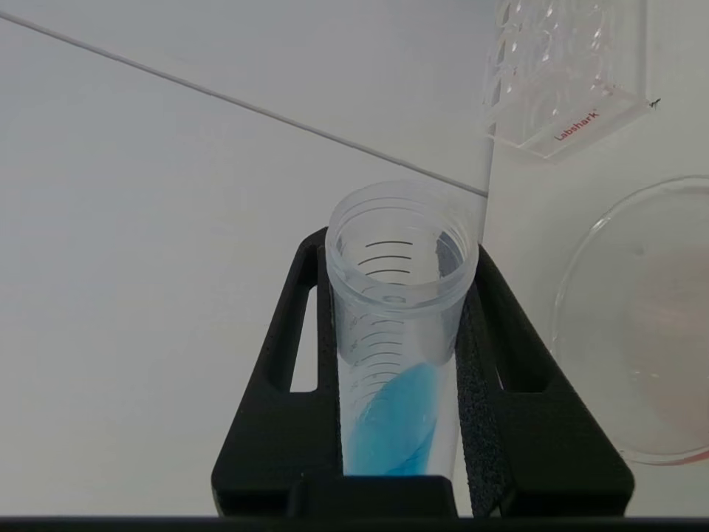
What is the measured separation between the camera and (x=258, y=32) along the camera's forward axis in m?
0.412

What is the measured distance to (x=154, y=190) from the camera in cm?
35.3

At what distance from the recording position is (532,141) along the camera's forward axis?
1.153ft

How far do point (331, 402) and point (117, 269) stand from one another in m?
0.303

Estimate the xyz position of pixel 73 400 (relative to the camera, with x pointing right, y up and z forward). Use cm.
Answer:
(-18.2, -8.7, 30.4)

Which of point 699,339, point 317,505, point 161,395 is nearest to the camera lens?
point 317,505

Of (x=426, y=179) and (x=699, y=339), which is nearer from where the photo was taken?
(x=699, y=339)

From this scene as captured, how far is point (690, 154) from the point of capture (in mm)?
270

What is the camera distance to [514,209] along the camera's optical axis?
16.38 inches

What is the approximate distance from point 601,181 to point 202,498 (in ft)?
1.134

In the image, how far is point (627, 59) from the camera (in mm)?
311

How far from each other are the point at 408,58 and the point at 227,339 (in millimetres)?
317

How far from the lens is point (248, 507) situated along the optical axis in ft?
0.214

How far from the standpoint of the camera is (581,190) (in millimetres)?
342

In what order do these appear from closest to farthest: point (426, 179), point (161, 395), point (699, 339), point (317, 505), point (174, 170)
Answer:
point (317, 505)
point (699, 339)
point (161, 395)
point (174, 170)
point (426, 179)

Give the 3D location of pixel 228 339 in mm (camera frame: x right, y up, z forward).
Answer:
(-92, -54, 348)

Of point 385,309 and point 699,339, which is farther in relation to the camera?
point 699,339

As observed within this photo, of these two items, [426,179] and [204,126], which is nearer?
[204,126]

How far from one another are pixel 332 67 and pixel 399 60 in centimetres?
7.3

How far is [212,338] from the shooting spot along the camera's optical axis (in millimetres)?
344

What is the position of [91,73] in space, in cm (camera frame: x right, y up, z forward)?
(-20.0, 14.6, 35.5)

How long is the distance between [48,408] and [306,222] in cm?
22.0
